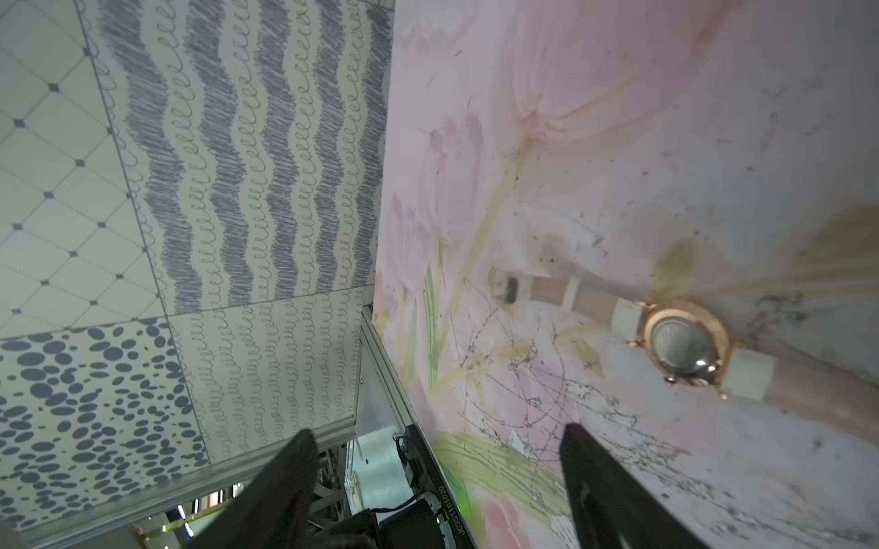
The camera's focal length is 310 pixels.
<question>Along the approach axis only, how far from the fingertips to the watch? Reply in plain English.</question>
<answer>Something like 0.040 metres.</answer>
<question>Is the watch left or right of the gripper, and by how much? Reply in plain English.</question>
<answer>Best guess: 0.102 metres to the right.</answer>
